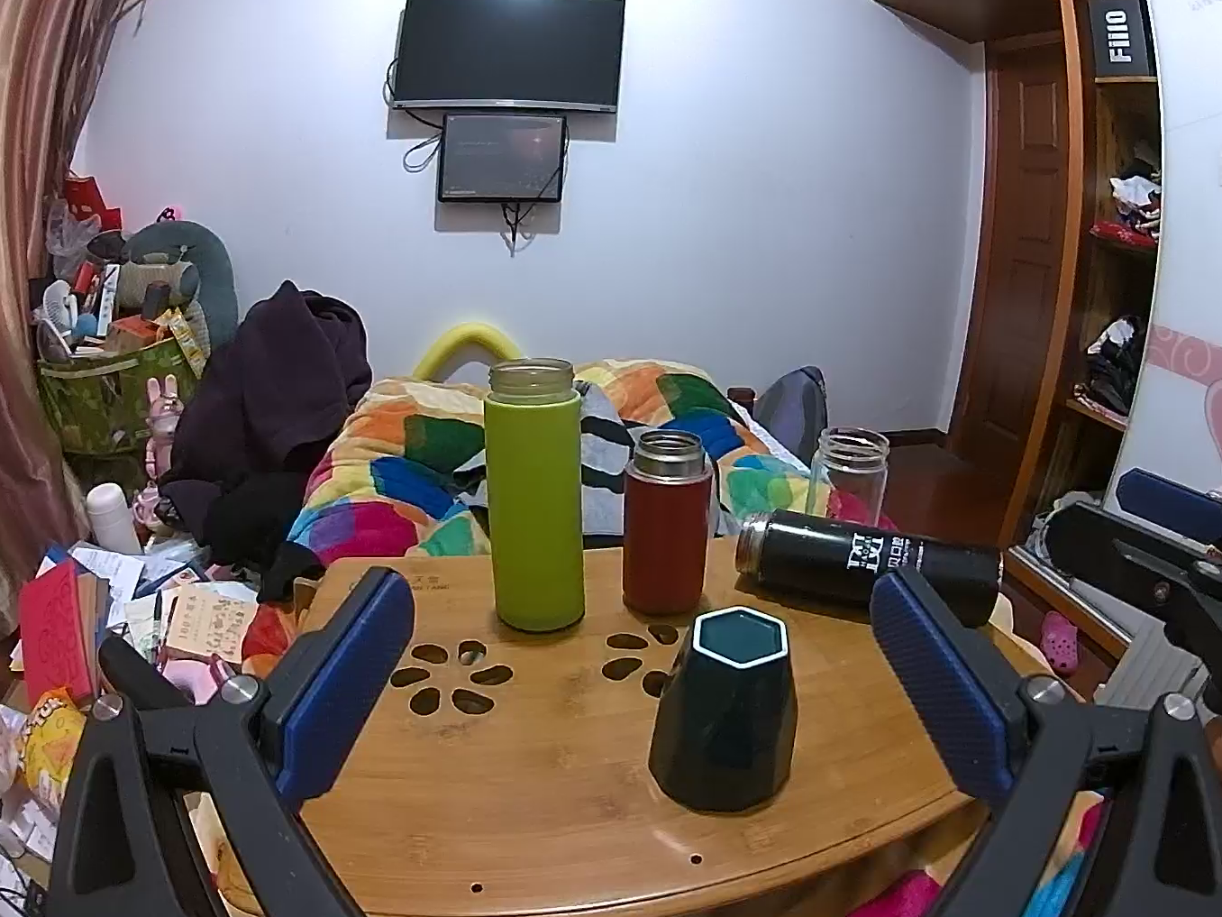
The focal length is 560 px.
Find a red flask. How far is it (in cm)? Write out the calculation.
Location: (668, 523)
Edges: (624, 522), (713, 525)
Apparent size = √((713 - 624)² + (525 - 522)²) = 89 px
Physical size ≈ 6.2 cm
Distance = focal length · physical size / apparent size = 560 · 6.2 / 89 = 39.0 cm
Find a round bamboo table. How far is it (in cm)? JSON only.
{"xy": [537, 807], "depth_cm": 21.6}
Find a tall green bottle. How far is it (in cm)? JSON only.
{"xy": [533, 496], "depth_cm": 33.6}
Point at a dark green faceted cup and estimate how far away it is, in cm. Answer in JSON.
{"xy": [722, 712], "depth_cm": 21.1}
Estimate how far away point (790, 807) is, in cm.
21.8
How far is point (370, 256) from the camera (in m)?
1.625
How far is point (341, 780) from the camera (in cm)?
20.8
